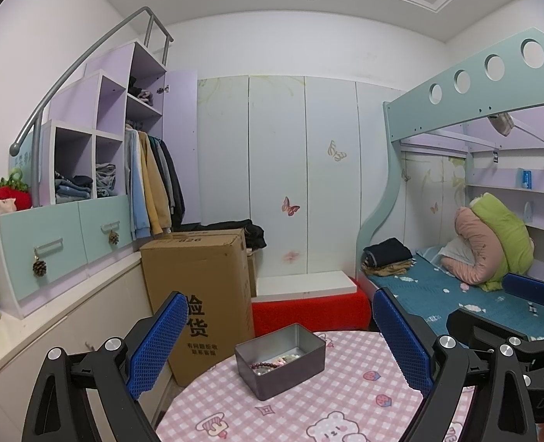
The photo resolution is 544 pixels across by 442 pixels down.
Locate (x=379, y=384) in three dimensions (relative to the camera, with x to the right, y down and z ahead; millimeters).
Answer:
(190, 290, 322)

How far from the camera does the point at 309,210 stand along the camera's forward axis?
1672mm

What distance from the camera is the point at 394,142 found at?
156.6cm

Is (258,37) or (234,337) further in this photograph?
(258,37)

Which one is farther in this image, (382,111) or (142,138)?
(382,111)

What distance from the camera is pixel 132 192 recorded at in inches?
40.60

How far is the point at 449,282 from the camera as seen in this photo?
119.1 cm

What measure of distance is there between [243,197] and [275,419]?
1.456m

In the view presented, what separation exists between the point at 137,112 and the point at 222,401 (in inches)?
61.67

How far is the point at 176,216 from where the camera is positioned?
143.4 centimetres

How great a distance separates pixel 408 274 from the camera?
140.5cm

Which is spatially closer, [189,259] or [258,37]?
[189,259]

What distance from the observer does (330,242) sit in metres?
1.708

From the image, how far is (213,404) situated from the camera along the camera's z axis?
0.308 metres

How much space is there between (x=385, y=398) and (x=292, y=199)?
1.445 meters

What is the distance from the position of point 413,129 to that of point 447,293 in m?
1.025

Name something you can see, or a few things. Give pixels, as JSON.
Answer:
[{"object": "jewelry tin", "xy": [280, 360]}]

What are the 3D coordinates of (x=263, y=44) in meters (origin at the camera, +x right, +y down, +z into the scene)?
(-0.071, -1.366, 1.482)
